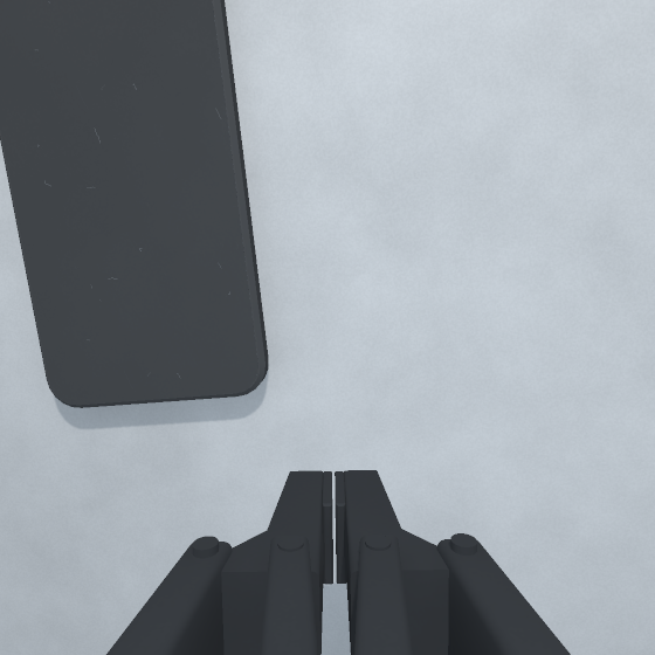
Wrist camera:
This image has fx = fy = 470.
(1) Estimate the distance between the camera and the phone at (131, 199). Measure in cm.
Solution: The camera is 14.9 cm from the phone at (131, 199).
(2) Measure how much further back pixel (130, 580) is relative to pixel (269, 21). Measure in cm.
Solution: 3.5 cm more distance.
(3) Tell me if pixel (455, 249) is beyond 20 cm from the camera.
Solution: no
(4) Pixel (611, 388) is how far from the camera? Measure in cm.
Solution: Pixel (611, 388) sits about 15.1 cm away.
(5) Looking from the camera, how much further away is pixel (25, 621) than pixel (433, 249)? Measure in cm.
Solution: Pixel (25, 621) is 3.7 cm farther back.
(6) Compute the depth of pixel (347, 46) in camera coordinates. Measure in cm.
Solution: 14.3 cm.
